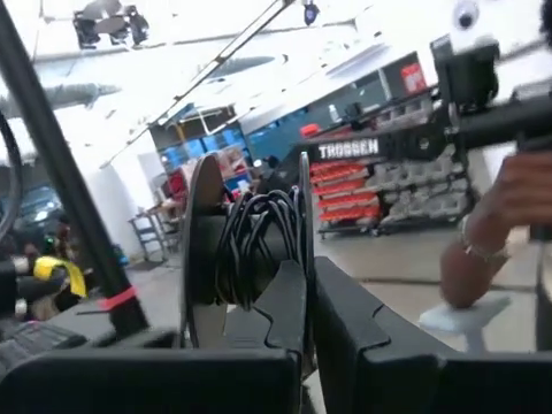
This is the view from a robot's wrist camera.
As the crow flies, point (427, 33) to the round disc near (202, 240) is 4.32 m.
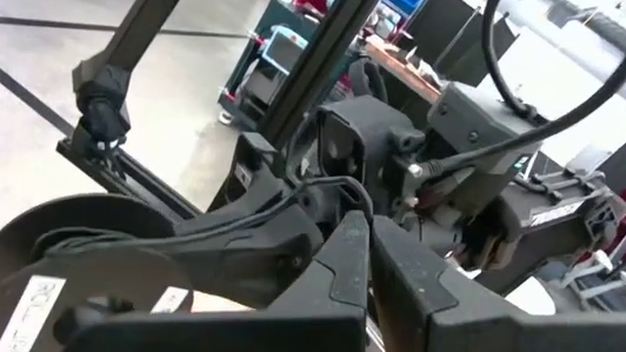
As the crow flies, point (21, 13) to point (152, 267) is 2.88 m.
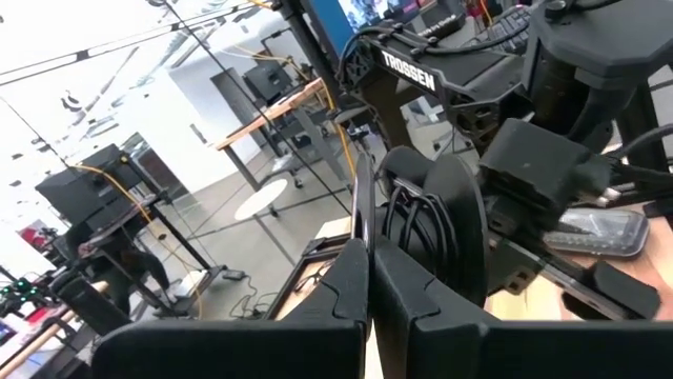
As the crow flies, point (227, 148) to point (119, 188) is 1.14 m.
